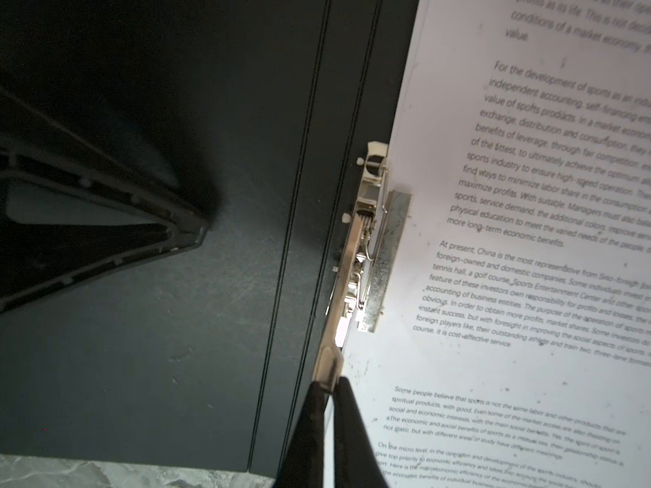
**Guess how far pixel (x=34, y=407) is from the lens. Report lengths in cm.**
16.4 centimeters

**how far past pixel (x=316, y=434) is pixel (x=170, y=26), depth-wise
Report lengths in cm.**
4.0 centimeters

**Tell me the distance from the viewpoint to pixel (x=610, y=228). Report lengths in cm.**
12.7 centimeters

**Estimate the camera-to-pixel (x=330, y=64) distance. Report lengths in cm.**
11.2 centimeters

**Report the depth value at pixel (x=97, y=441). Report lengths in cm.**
17.2 centimeters

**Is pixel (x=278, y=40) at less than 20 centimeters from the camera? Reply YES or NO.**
YES

